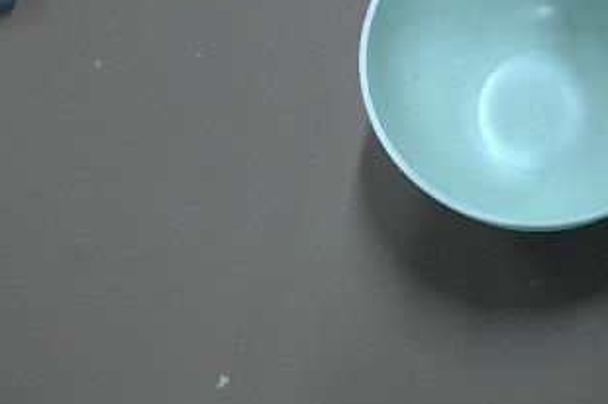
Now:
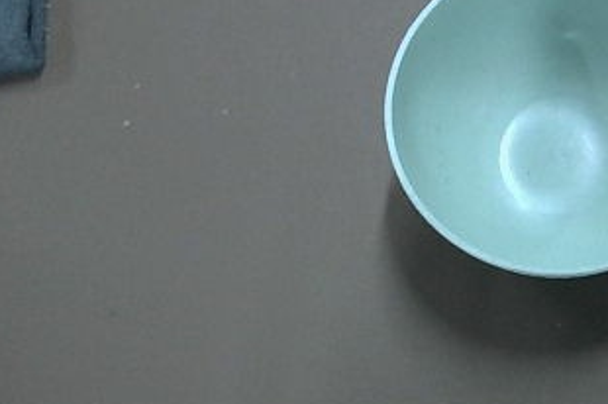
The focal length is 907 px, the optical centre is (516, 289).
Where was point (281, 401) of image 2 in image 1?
[248, 351]
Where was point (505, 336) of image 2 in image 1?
[478, 292]
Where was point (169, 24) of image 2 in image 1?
out of view
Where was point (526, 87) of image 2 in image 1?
[508, 38]
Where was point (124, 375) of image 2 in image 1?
[88, 321]
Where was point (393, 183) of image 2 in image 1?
[367, 130]
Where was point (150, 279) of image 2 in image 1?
[117, 224]
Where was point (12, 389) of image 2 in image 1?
out of view
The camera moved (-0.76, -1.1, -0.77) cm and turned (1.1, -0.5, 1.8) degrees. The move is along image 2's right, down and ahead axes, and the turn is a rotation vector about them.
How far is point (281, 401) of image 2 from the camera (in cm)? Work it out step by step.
Match in image 1: (248, 351)
Lens distortion: small
With the camera's turn undone = (248, 351) rotated by (-1.1, 0.5, -1.8) degrees = (259, 377)
Parallax in y = 377 - 401 = -24 px
Pixels from centre = 377 - 289 = 88 px
Depth = (focal length * move down - pixels from centre * move ahead) / parallax = (907 * (-1.1) - 88 * (-0.77)) / (-24) = (-997.7 - (-67.76)) / (-24) = -929.94 / (-24) = 38.7 cm
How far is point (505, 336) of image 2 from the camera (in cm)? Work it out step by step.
Match in image 1: (478, 292)
Lens distortion: small
With the camera's turn undone = (478, 292) rotated by (-1.1, 0.5, -1.8) degrees = (486, 310)
Parallax in y = 310 - 336 = -26 px
Pixels from centre = 310 - 289 = 21 px
Depth = (focal length * move down - pixels from centre * move ahead) / parallax = (907 * (-1.1) - 21 * (-0.77)) / (-26) = (-997.7 - (-16.17)) / (-26) = -981.53 / (-26) = 37.8 cm
